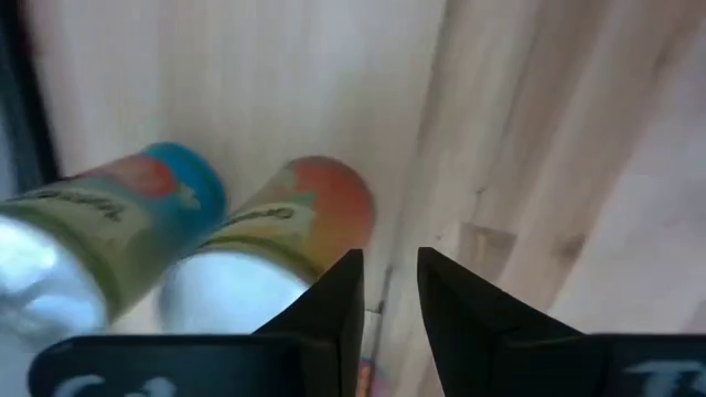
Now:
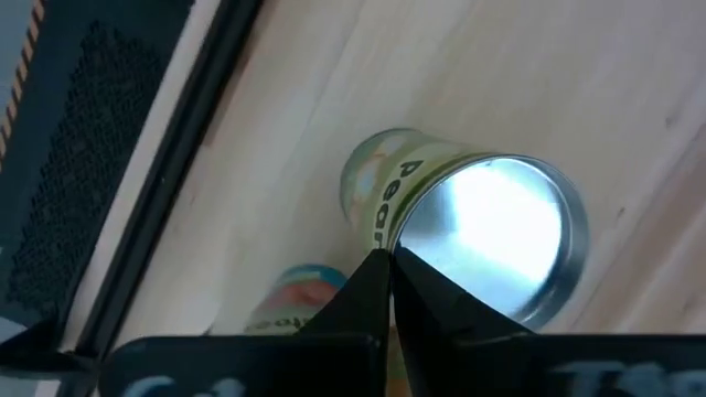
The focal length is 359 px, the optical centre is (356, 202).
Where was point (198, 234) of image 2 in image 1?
[84, 152]
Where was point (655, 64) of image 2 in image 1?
out of view
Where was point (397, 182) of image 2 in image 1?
moved
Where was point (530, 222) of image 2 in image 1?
out of view
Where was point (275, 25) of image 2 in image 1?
out of view
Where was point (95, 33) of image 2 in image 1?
out of view
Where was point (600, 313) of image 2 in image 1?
[533, 111]
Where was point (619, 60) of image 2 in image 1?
out of view
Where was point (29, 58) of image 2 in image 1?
out of view
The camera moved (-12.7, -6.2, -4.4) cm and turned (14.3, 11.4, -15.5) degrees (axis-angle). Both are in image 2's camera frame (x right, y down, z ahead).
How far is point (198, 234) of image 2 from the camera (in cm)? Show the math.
Same point in image 1: (84, 152)
Lens distortion: small
With the camera's turn undone = (84, 152) rotated by (-14.3, -11.4, 15.5) degrees = (-21, 147)
Parallax in x = -21 - 198 = -219 px
Pixels from centre = -21 - 356 = -377 px
Depth = (focal length * move right - pixels from centre * move ahead) / parallax = (359 * (-12.7) - (-377) * (-4.4)) / (-219) = (-4559.3 - 1658.8) / (-219) = -6218.1 / (-219) = 28.4 cm
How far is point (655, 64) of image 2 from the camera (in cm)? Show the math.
Same point in image 1: out of view, so can't triangulate
Estimated depth ~ 25.1 cm
